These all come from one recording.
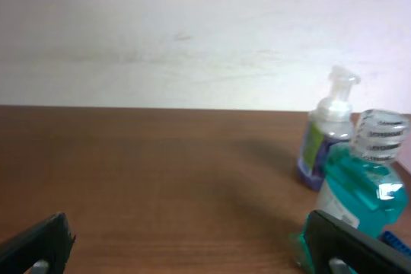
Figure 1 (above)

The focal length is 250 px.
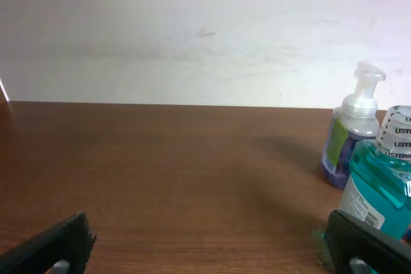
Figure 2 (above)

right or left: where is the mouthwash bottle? right
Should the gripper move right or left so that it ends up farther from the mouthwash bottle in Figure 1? left
